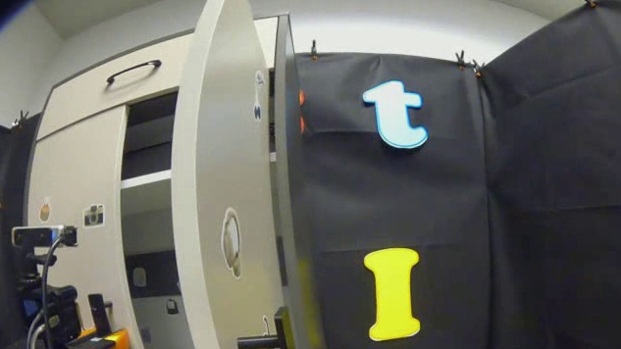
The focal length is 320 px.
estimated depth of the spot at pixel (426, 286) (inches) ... 32.8
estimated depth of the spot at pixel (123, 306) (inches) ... 14.5
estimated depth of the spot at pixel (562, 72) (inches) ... 28.9
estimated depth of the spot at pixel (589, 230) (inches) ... 22.9
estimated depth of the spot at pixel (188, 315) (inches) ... 5.9
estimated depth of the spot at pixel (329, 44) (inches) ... 48.7
